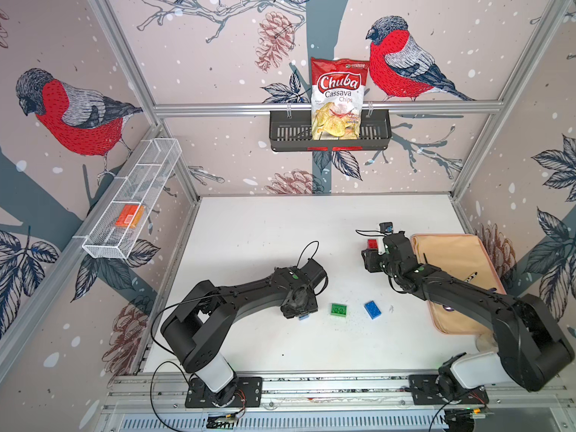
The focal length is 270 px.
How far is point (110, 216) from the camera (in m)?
0.717
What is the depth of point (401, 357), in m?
0.813
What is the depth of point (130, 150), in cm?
86.4
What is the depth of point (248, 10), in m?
0.768
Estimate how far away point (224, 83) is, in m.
0.914
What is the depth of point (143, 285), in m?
0.914
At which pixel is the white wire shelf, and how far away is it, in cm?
(112, 232), 71.6 cm
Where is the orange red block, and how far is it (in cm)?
(129, 216), 72.3 cm
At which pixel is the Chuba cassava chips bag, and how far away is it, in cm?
(338, 85), 86.4 cm
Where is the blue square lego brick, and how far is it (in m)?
(372, 310), 0.877 m
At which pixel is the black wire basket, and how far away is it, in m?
(290, 130), 0.963 m
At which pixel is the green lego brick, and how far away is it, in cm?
(338, 310), 89.4 cm
